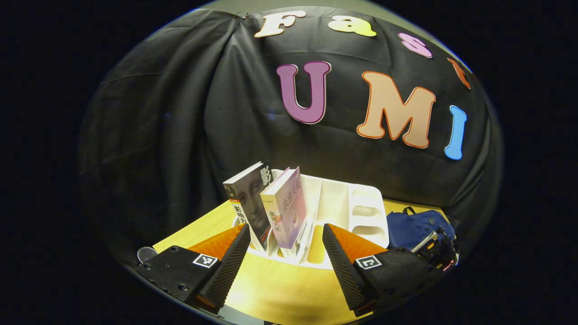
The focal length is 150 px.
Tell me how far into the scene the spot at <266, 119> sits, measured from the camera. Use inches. 26.1 inches or so.
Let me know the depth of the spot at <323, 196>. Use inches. It's 17.2 inches away.
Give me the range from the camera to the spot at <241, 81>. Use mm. 564 millimetres from the camera.
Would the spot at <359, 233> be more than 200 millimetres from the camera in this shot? Yes
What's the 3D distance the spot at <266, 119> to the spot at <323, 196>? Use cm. roughly 48.0 centimetres
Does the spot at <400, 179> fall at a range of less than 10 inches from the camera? No
